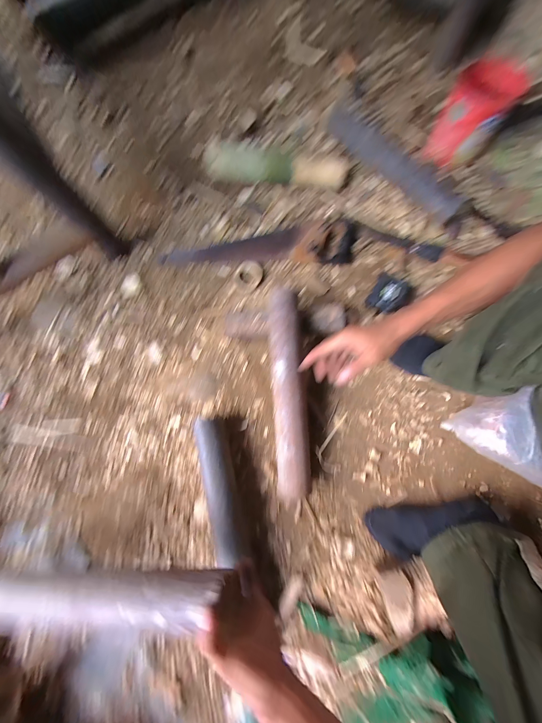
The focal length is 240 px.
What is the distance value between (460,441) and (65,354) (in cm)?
95.1

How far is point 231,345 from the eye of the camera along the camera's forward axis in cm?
58.1

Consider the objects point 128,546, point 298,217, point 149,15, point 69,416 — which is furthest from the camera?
point 149,15

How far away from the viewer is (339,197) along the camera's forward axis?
0.643m

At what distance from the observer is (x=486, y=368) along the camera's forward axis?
0.341 metres

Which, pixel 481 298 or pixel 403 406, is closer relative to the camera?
pixel 481 298

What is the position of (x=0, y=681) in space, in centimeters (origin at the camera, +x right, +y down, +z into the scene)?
(-47.4, 56.2, 42.1)

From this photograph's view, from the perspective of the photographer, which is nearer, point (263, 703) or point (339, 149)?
point (263, 703)

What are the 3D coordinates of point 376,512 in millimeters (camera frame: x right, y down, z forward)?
(222, 318, 505)

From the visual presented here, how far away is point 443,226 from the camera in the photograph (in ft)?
1.989

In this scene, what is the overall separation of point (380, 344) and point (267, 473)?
0.367 m

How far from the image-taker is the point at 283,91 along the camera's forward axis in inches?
28.71

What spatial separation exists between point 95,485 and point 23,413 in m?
0.253

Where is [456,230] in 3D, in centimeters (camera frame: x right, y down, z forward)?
(47.3, -33.4, 61.0)

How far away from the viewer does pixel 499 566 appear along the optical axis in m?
0.357

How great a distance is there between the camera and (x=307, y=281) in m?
0.605

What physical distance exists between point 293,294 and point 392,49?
98.8cm

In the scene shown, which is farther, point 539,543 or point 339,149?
point 339,149

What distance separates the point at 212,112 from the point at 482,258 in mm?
865

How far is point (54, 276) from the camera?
64.6 centimetres

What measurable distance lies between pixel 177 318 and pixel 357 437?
1.717 ft

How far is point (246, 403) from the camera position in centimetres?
56.9

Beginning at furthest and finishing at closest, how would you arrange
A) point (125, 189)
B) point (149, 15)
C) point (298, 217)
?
point (149, 15) > point (125, 189) > point (298, 217)
